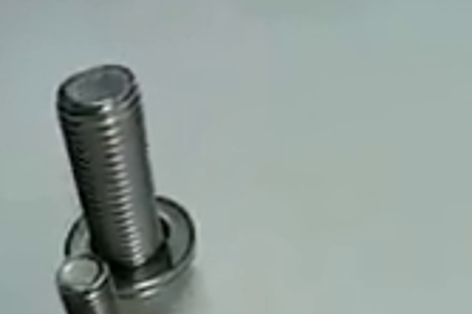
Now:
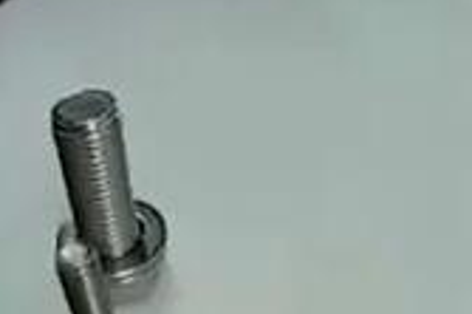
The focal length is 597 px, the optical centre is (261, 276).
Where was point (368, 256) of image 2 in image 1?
[423, 263]
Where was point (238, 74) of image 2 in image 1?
[272, 55]
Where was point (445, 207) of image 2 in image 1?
out of view
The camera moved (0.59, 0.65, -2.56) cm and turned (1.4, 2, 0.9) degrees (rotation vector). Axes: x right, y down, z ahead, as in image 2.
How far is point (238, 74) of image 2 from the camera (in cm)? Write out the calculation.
Same point in image 1: (272, 55)
Lens distortion: too large to triangulate
Depth by eye ≈ 28.9 cm
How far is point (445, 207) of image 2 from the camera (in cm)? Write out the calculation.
Same point in image 1: out of view, so can't triangulate
Depth by eye ≈ 22.2 cm
